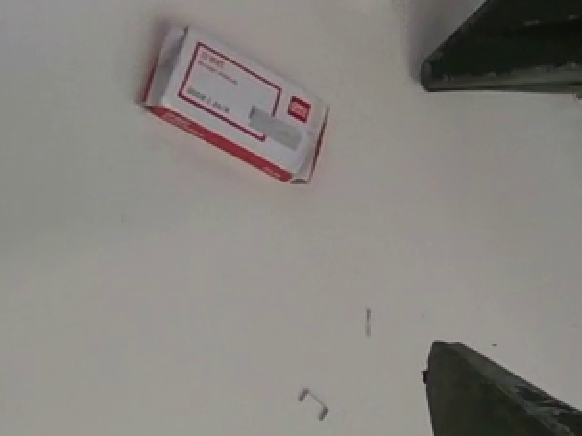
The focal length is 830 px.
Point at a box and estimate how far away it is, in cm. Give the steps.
Position in the image: (219, 96)
Edge pixels: (156, 61), (319, 147)
Size in pixels = √((319 − 156)² + (147 − 61)²) = 184 px
Real size ≈ 7.8 cm
Depth = focal length × real size / size in pixels = 830 × 7.8 / 184 = 35.2 cm
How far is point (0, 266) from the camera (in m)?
0.304
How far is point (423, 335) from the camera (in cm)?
38.3
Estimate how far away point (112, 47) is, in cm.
34.0
